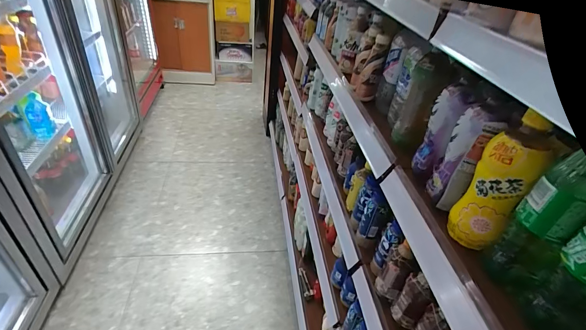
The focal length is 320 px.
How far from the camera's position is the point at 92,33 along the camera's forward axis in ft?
7.32

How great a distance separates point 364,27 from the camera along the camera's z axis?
0.90 meters

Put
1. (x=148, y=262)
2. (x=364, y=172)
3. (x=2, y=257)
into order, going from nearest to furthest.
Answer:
1. (x=364, y=172)
2. (x=2, y=257)
3. (x=148, y=262)

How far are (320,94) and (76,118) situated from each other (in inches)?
55.96

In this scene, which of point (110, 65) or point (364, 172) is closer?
point (364, 172)

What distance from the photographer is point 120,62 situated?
7.887ft

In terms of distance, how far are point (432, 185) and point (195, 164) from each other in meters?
2.34

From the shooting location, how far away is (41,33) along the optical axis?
1.46 metres

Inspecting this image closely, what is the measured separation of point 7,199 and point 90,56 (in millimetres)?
1678

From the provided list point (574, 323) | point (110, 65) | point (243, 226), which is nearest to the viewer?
point (574, 323)

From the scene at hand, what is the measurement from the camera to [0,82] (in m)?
1.29

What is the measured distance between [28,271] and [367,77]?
1405 millimetres

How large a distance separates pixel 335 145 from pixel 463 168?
0.70m

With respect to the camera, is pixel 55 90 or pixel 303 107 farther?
pixel 55 90

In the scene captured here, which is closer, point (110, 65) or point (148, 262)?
point (148, 262)

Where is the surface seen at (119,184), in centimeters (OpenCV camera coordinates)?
(-124.3, 14.0, 227.4)

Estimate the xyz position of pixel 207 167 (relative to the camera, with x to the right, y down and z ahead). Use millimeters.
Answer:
(-694, 23, 2576)

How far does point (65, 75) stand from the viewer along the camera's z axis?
1585mm

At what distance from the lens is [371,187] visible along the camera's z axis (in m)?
0.81

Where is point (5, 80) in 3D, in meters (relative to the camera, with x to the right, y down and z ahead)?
(-1.186, -0.350, 1.311)

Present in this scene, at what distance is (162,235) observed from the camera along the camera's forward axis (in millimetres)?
1928

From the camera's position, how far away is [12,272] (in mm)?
1195

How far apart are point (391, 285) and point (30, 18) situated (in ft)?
6.02
